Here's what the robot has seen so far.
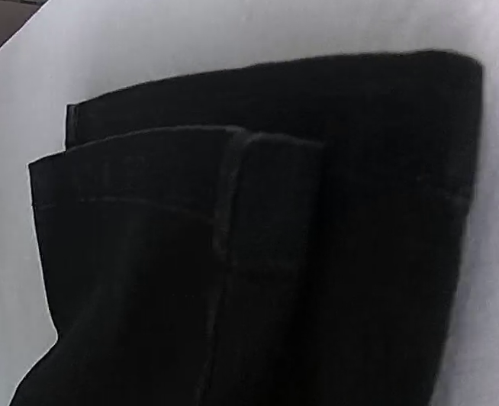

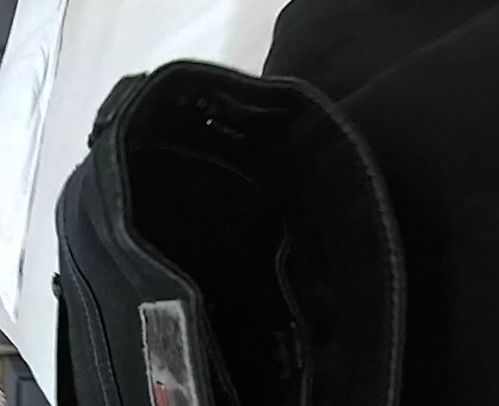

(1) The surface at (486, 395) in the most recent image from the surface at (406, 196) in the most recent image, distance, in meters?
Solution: 0.049 m
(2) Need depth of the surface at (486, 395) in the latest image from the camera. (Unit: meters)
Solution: Approximately 0.085 m.
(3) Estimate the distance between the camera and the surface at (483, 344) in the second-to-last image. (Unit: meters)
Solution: I'd say 0.085 m.
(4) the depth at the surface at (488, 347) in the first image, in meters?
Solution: Depth: 0.083 m.
